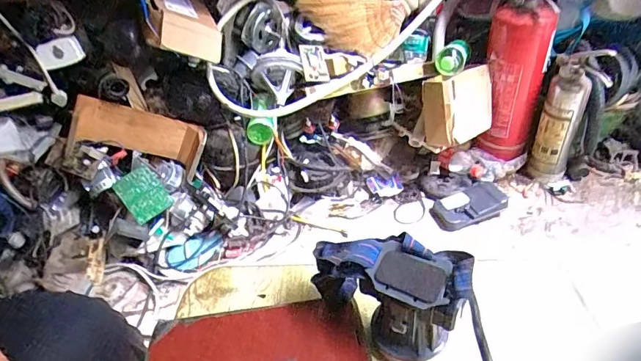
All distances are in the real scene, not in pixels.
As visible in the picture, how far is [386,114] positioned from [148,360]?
95.1 centimetres

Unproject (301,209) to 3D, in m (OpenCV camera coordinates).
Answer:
(-0.049, 0.076, 1.154)

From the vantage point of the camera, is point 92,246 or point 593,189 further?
point 593,189

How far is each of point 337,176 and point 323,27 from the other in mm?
384

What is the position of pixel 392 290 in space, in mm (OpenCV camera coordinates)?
(48, 73, 294)

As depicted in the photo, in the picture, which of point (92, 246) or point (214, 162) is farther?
point (214, 162)

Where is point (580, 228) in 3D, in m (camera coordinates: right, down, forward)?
(0.637, 0.118, 1.084)

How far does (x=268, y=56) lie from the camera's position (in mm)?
1130

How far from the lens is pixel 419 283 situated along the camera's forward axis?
0.292 metres

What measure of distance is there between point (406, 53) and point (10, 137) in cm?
96.3

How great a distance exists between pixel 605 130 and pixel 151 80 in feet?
3.881

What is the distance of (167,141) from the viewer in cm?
114.1

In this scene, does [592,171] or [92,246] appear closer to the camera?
[92,246]

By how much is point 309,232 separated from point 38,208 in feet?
2.096

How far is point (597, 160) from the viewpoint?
1.196m

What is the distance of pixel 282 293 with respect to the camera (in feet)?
1.294

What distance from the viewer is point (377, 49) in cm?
117.3

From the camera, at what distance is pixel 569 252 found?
1.096m

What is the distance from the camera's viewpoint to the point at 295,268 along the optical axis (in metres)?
0.409

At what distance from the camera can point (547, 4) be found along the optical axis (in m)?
1.012

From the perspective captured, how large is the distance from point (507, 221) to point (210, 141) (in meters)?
0.784
